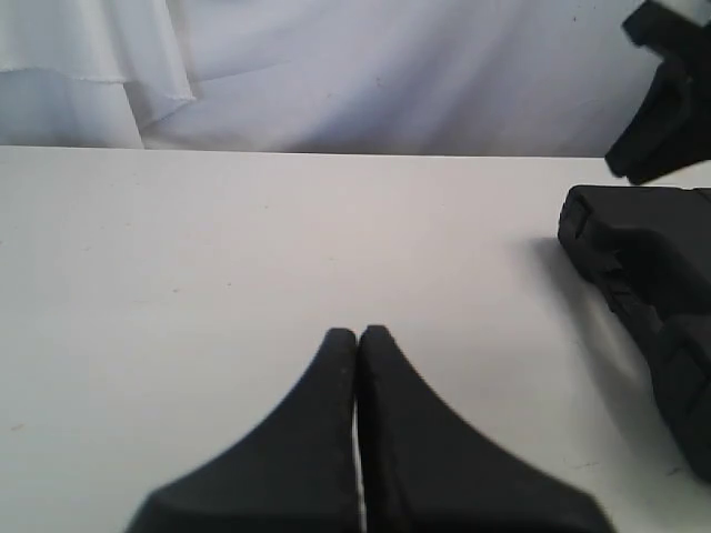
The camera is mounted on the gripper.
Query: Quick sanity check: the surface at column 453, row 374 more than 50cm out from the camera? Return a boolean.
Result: False
